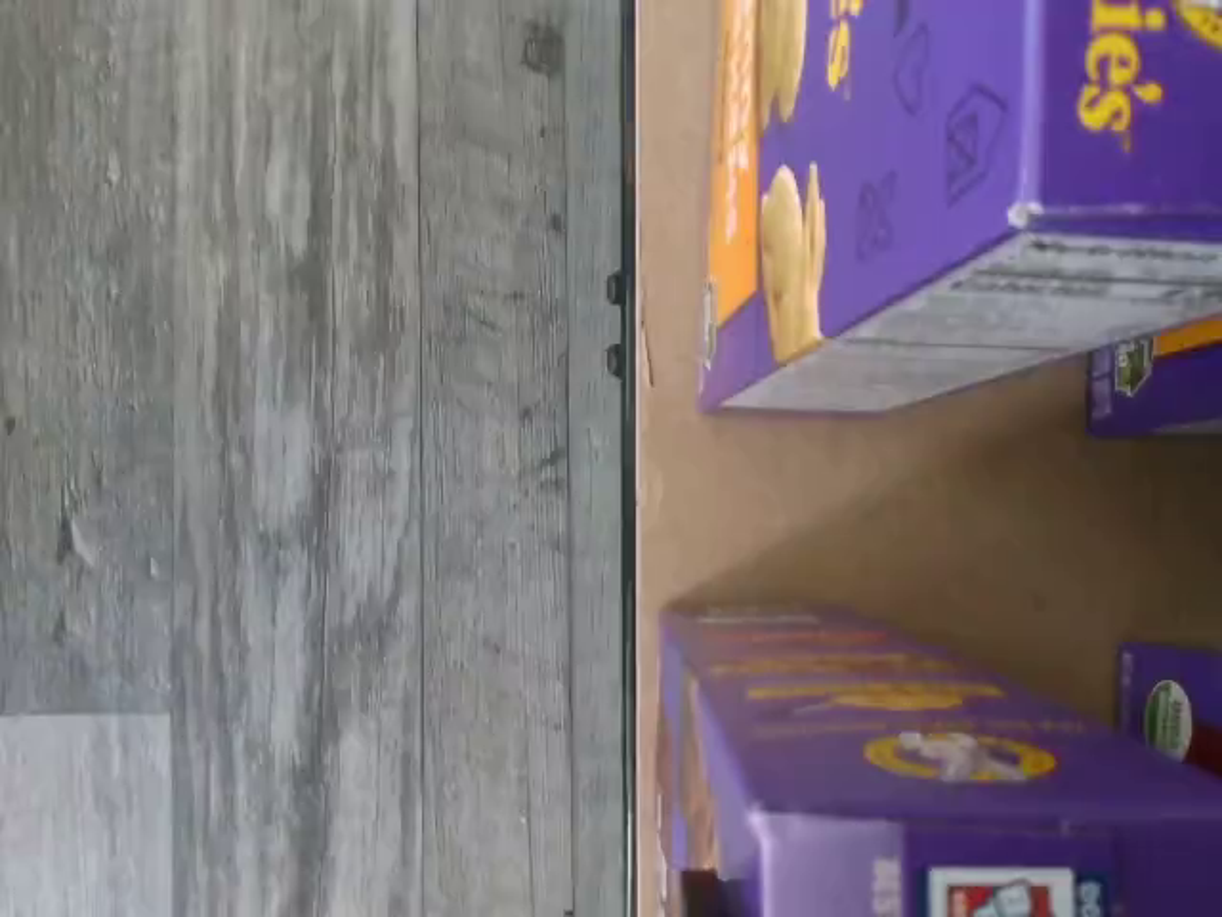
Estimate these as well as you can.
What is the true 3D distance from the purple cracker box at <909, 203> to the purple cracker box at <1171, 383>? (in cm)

About 16.4 centimeters.

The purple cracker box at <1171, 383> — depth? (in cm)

About 27.1 centimeters.

